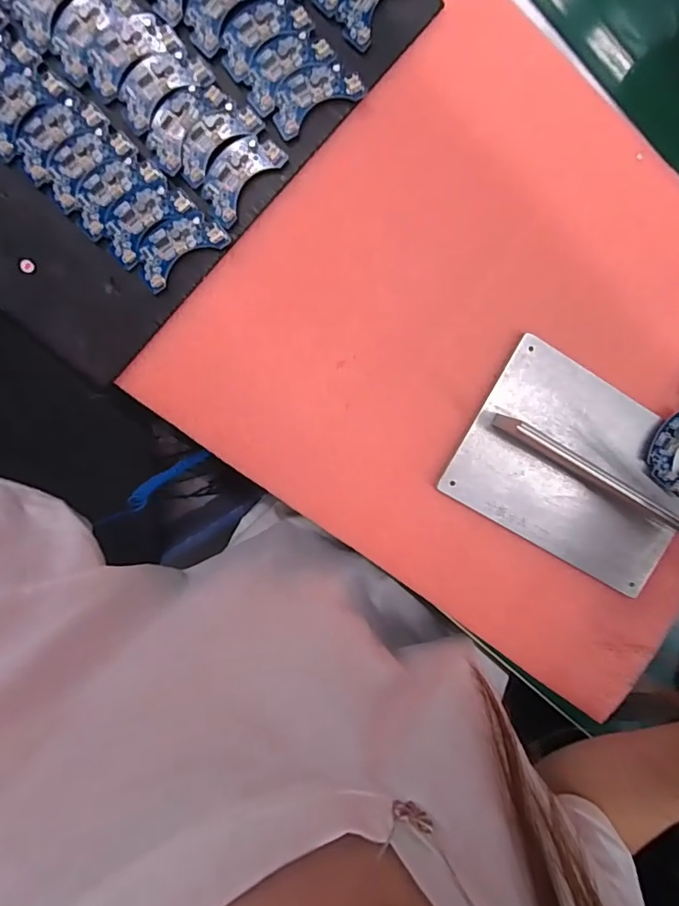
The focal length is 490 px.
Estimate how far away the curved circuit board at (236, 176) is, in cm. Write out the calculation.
Endpoints: (272, 140), (211, 212)
Physical size ≈ 6.5 cm
Size in pixels = √((272 - 211)² + (212 - 140)²) = 94 px
Depth = focal length × physical size / size in pixels = 490 × 6.5 / 94 = 33.9 cm
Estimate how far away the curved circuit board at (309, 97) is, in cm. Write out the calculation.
Endpoints: (273, 123), (357, 74)
Physical size ≈ 6.7 cm
Size in pixels = √((357 - 273)² + (123 - 74)²) = 97 px
Depth = focal length × physical size / size in pixels = 490 × 6.7 / 97 = 33.8 cm
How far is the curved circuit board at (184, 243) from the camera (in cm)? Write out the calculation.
Endpoints: (139, 272), (214, 220)
Physical size ≈ 6.3 cm
Size in pixels = √((214 - 139)² + (272 - 220)²) = 91 px
Depth = focal length × physical size / size in pixels = 490 × 6.3 / 91 = 33.9 cm
